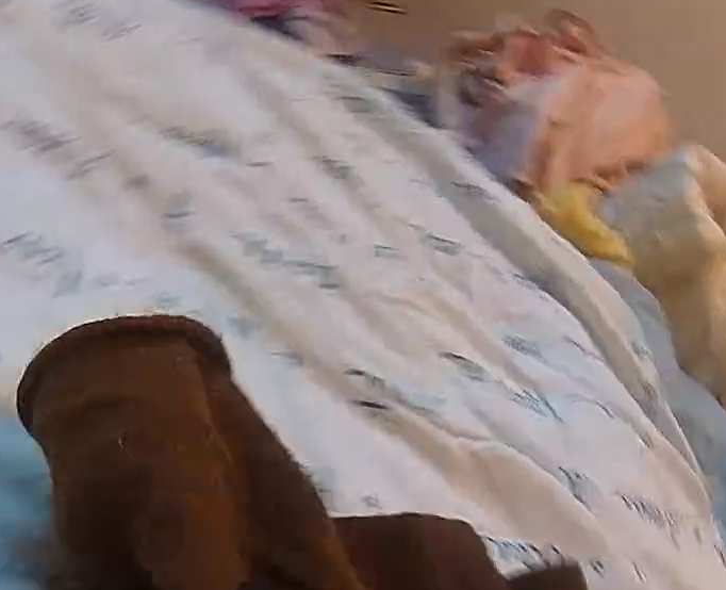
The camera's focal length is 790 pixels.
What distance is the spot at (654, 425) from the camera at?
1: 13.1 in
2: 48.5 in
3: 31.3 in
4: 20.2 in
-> 4: 20.2 in
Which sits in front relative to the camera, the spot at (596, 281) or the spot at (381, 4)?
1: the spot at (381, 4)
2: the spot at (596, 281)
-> 2: the spot at (596, 281)
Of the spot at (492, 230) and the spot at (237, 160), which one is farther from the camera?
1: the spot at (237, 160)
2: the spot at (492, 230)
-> 2: the spot at (492, 230)
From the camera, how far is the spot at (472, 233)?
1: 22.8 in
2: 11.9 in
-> 1: 22.8 in
